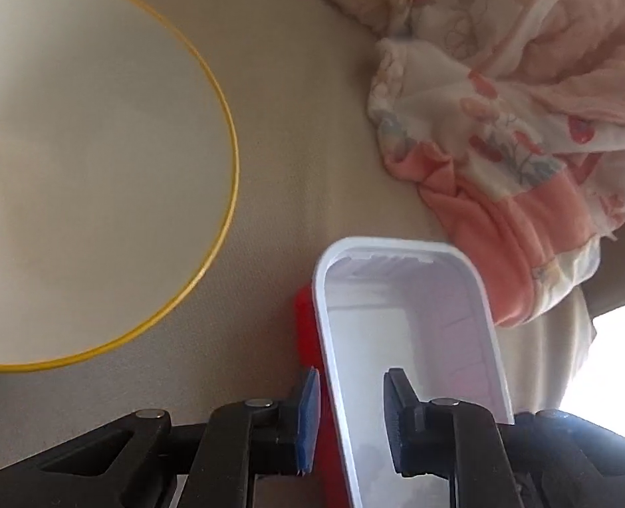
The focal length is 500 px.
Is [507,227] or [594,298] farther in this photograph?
[594,298]

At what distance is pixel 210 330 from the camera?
21.0 centimetres

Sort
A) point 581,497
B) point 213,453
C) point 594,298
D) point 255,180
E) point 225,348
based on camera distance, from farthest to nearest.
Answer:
1. point 594,298
2. point 255,180
3. point 225,348
4. point 213,453
5. point 581,497

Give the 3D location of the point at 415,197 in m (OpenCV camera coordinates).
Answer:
(0.068, -0.037, 0.321)

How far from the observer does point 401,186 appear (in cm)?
31.9

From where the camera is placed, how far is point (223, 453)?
80 mm

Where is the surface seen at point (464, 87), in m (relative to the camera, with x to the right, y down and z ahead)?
(0.101, -0.113, 0.312)

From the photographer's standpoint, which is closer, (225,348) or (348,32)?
(225,348)

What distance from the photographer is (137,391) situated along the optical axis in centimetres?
18.2

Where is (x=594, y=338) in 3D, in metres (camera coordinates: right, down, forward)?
(0.291, 0.088, 0.453)

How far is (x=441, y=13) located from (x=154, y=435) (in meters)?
0.369

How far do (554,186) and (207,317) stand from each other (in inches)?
9.28

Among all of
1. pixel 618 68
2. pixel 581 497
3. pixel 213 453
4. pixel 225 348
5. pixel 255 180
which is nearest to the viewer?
pixel 581 497

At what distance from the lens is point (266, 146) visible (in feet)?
0.886

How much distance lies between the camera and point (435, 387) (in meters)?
0.254

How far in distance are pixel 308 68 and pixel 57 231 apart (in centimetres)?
20.4

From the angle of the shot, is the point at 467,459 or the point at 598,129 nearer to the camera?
the point at 467,459

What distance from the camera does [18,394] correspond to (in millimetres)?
155

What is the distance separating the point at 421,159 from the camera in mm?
319

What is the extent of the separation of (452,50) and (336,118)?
0.111 m

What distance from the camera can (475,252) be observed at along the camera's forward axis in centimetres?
30.0

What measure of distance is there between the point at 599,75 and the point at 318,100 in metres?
0.202

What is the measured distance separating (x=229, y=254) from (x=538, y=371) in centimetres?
25.6
